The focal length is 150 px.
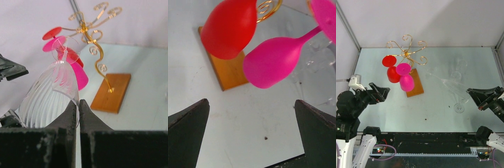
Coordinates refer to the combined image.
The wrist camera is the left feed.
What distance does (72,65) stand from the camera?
1.512 feet

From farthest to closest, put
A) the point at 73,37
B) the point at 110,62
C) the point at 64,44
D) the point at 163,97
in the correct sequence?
the point at 73,37
the point at 110,62
the point at 163,97
the point at 64,44

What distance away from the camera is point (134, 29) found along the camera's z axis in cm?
82.8

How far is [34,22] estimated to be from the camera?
0.85 m

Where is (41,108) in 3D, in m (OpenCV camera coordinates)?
(-0.044, 0.025, 0.152)

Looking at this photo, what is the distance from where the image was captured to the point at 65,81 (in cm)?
16.9

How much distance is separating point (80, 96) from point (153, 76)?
333 millimetres

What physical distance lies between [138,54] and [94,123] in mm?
785

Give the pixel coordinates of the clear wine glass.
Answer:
(48,95)

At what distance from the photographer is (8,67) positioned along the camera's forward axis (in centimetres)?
43.3

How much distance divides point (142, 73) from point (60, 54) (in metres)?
0.44

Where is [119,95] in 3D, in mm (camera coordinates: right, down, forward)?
(144, 45, 626)

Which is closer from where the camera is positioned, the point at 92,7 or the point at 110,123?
the point at 110,123

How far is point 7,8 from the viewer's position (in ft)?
2.43

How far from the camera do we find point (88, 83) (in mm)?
778

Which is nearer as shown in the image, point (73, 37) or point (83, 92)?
point (83, 92)

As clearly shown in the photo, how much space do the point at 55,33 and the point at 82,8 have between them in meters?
0.59

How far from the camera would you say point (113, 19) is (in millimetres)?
873
